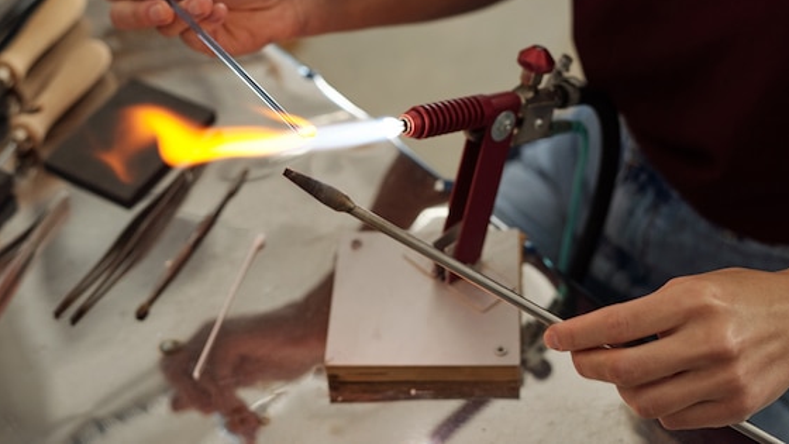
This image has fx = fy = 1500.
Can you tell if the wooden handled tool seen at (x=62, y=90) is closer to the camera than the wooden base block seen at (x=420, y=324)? No
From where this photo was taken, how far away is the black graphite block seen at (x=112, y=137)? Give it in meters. Around 1.222 meters
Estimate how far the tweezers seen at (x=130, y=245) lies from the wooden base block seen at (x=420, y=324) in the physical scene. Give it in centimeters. Around 24.0 centimeters
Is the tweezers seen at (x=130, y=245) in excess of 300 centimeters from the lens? No
